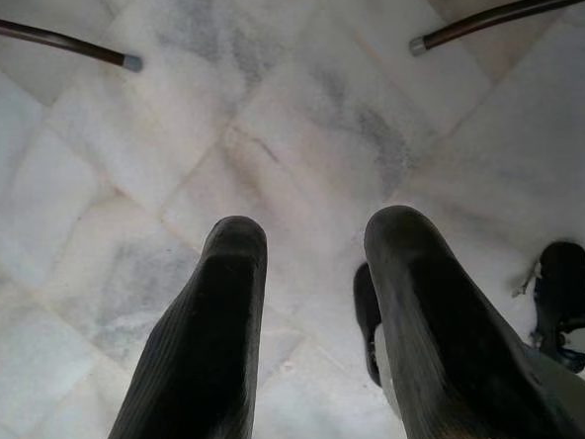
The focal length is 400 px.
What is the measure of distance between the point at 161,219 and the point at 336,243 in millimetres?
302

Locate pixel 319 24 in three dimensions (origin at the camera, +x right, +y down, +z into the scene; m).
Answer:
(0.044, -0.320, 0.659)

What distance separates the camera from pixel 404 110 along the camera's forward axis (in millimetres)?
652

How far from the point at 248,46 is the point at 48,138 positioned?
1.287ft

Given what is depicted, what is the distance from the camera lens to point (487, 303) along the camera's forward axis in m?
0.07

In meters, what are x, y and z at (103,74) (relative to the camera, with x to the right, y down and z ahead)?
(-0.331, -0.253, 0.700)

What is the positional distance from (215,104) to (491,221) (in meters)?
0.49

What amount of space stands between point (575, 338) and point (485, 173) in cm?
26.4

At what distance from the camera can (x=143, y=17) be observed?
688mm

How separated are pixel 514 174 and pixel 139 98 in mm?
631

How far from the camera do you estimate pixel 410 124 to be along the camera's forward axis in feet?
2.14

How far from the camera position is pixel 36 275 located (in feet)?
2.38

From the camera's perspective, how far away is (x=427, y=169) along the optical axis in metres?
0.65

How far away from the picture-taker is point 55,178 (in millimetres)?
716

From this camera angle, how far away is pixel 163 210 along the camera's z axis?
694 mm

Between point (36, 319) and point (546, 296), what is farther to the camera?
point (36, 319)

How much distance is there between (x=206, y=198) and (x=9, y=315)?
432 mm

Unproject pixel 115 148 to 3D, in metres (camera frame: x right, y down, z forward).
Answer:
(-0.310, -0.123, 0.702)

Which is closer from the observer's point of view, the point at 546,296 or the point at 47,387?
the point at 546,296

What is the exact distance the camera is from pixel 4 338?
0.74 meters
